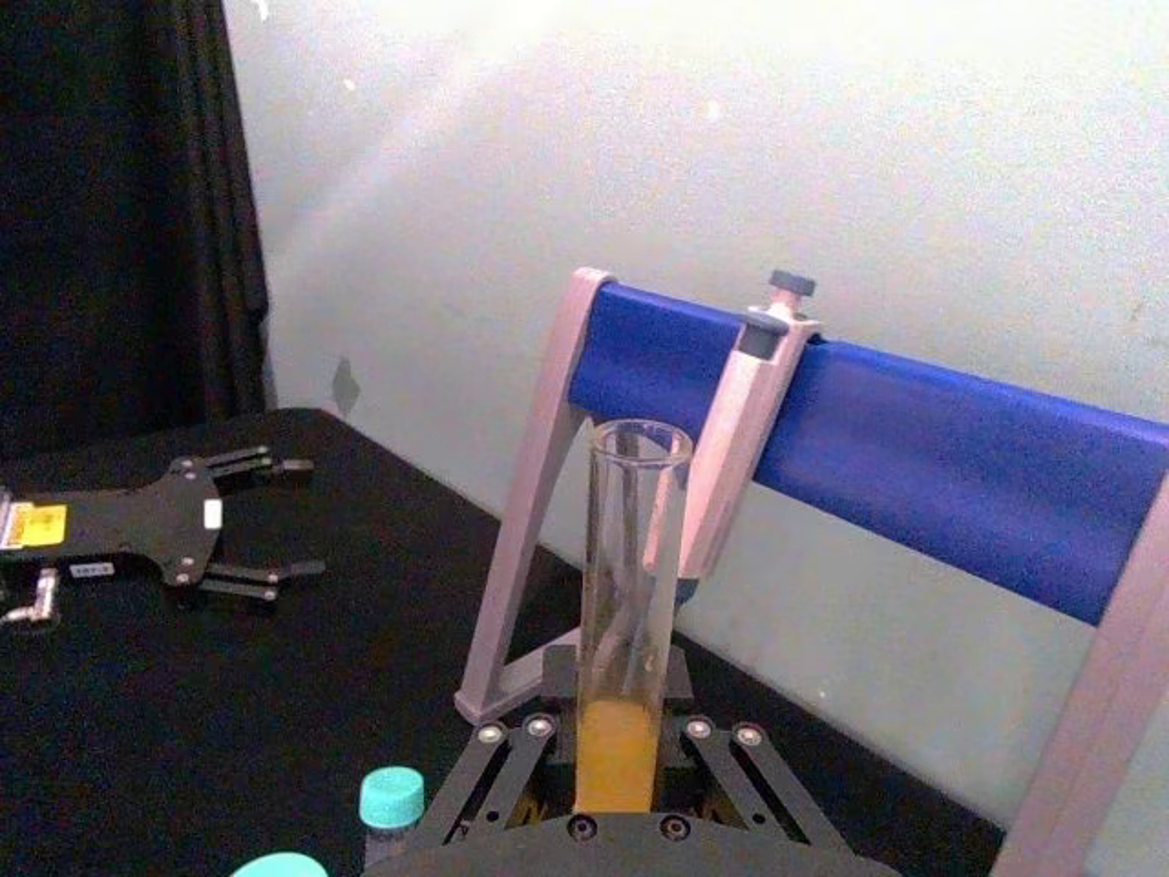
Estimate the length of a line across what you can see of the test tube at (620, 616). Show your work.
Real size ≈ 1.5 cm
Opposite edges: (583, 614), (670, 619)
Size in pixels = √((670 − 583)² + (619 − 614)²) = 87 px
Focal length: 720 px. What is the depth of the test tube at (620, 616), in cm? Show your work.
Distance from the camera = focal length × real size ÷ size in pixels = 720 × 1.5 ÷ 87 = 12.4 cm
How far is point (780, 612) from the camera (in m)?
0.481
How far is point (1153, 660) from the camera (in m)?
0.217
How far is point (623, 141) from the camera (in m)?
0.485
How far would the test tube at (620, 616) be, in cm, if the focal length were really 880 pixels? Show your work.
Distance from the camera = focal length × real size ÷ size in pixels = 880 × 1.5 ÷ 87 = 15.2 cm
